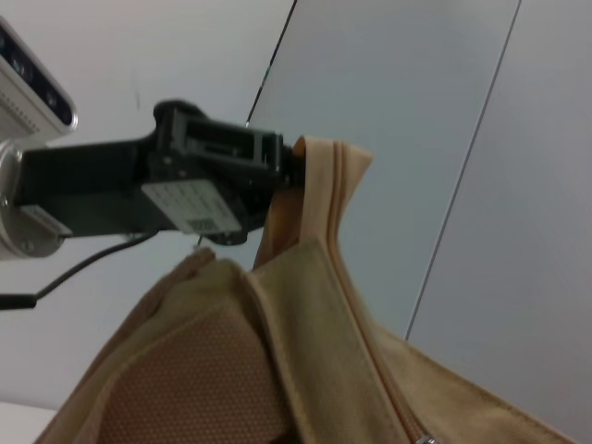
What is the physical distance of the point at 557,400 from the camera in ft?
1.452

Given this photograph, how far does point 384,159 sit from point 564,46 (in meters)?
0.208

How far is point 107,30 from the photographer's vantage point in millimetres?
751

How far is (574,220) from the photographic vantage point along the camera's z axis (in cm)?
47.8

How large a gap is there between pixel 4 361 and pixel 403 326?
54.0cm

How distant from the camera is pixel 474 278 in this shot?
52.1 centimetres

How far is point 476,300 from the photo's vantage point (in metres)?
0.513

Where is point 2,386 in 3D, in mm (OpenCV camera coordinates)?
(-401, 218, 755)

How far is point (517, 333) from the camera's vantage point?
18.86 inches

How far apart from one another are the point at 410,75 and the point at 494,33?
0.100m

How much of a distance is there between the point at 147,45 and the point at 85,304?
372mm

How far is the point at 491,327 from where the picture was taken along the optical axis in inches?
19.50

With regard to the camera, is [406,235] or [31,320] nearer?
[406,235]

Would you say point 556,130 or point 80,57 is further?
point 80,57

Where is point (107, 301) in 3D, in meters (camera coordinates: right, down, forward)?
(-0.280, 0.112, 0.811)

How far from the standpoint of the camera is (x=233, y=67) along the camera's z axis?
0.845 meters

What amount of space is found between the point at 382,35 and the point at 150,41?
32.0 cm

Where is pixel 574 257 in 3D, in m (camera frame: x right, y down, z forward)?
(0.226, 0.028, 0.468)

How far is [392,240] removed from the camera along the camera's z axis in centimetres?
59.3

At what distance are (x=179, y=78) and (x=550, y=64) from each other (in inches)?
19.48
